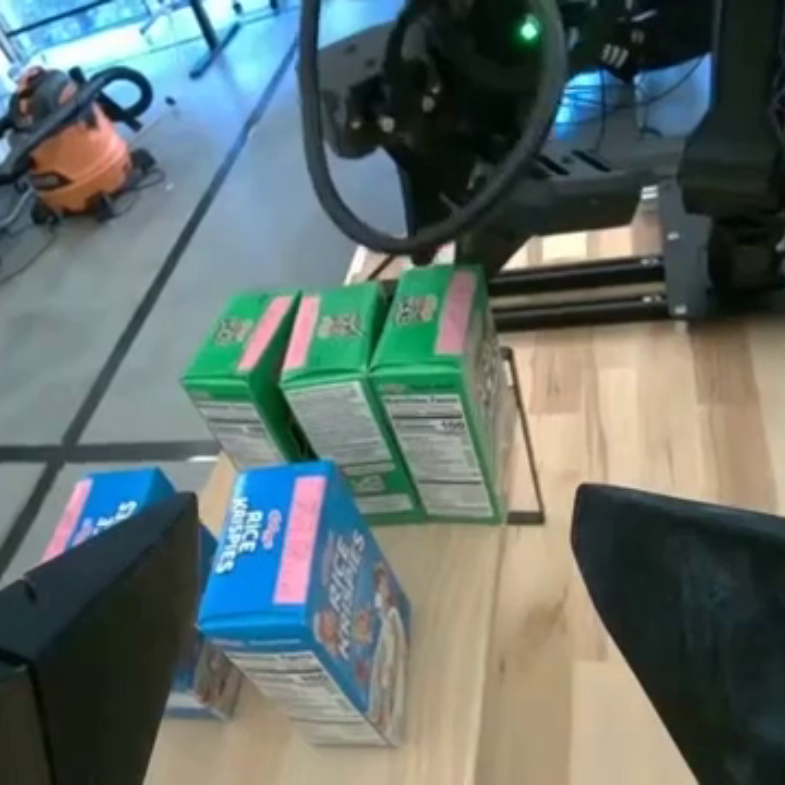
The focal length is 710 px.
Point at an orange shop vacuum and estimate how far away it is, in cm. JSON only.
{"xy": [77, 162], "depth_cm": 310.8}
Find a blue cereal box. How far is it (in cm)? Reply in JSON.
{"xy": [110, 493], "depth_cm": 31.5}
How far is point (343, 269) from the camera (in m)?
2.364
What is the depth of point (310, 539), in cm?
26.3
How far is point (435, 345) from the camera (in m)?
0.320
